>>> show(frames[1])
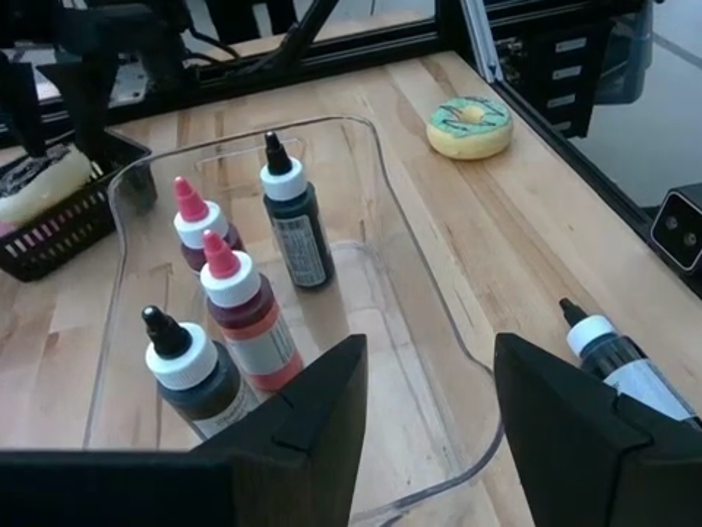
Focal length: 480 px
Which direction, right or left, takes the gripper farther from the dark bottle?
left
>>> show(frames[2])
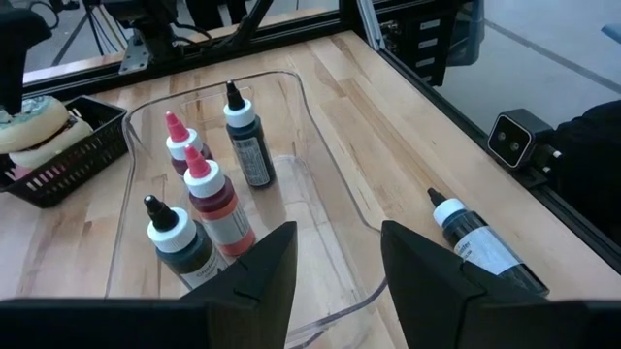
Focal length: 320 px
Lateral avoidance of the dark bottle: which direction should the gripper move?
right
